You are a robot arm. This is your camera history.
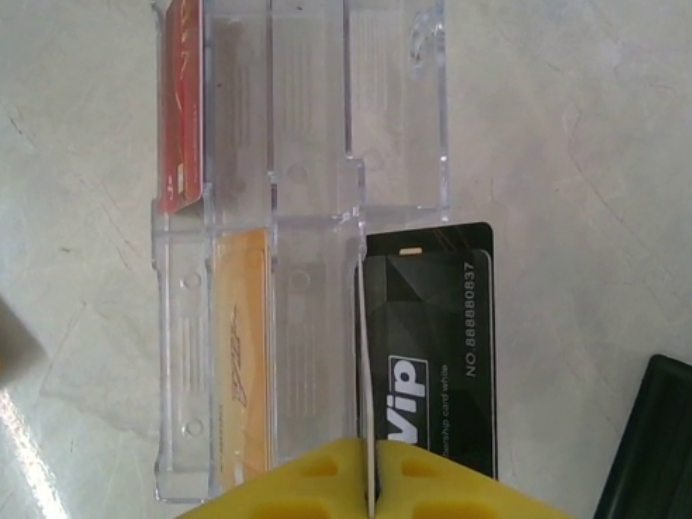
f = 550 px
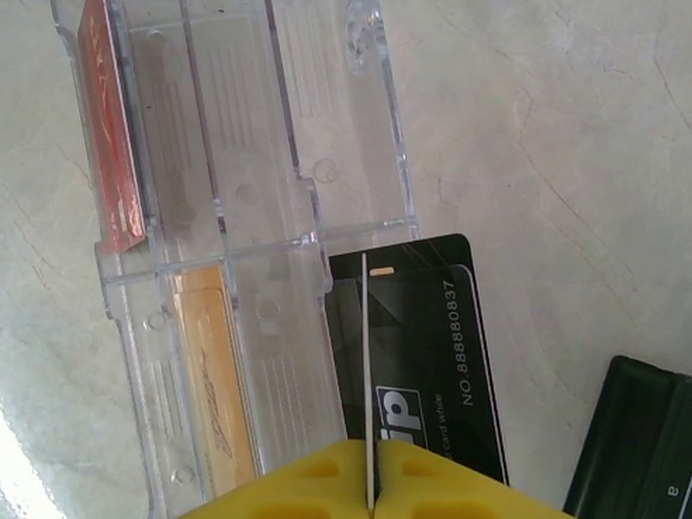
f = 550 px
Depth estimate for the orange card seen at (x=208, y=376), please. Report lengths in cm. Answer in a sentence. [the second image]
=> It's 21.5 cm away.
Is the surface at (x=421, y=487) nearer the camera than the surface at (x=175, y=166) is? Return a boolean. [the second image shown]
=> True
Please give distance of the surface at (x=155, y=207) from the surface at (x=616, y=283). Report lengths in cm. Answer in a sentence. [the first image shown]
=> It's about 20.2 cm.
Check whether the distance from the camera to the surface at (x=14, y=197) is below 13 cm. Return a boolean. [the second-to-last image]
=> False
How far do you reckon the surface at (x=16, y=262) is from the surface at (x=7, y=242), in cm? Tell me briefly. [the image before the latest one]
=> roughly 0.9 cm
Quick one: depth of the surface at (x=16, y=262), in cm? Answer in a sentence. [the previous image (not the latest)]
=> The depth is 23.5 cm.
